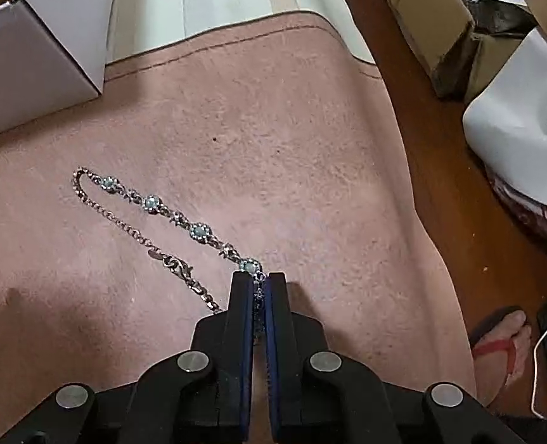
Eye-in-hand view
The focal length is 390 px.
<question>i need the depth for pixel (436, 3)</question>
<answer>roughly 48.5 centimeters</answer>
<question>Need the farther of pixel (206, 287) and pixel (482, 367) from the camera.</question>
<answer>pixel (482, 367)</answer>
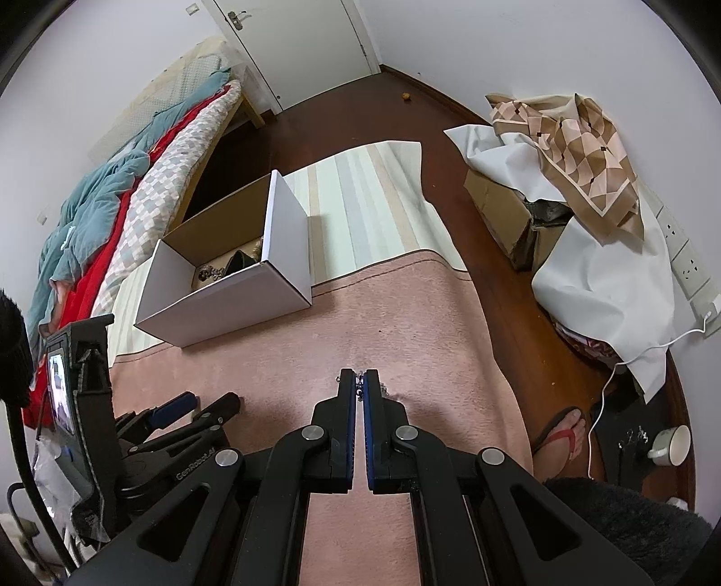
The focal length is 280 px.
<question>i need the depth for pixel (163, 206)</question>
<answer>roughly 56.9 centimeters</answer>
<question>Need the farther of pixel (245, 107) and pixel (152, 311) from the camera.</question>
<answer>pixel (245, 107)</answer>
